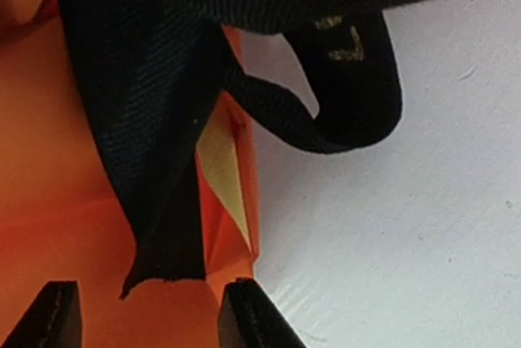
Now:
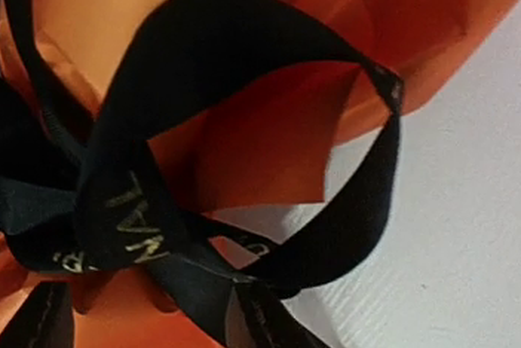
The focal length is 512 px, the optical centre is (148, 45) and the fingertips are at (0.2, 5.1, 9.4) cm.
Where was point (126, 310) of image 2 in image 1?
[28, 108]
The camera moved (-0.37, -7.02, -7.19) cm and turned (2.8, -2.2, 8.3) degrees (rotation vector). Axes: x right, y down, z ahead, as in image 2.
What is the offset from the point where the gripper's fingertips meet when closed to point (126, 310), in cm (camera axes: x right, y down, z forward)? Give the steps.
Same point in image 1: (28, 108)
Lens distortion: too large to triangulate
Depth by eye ≈ 15.5 cm
Right of the camera ≈ -0.7 cm
Down from the camera ≈ 8.8 cm
From the fingertips = (right, down, depth) − fingertips = (-0.7, 8.8, 15.5) − (0.2, 5.1, 9.4) = (-0.9, 3.7, 6.1) cm
Would the fingertips close on that exact spot? no
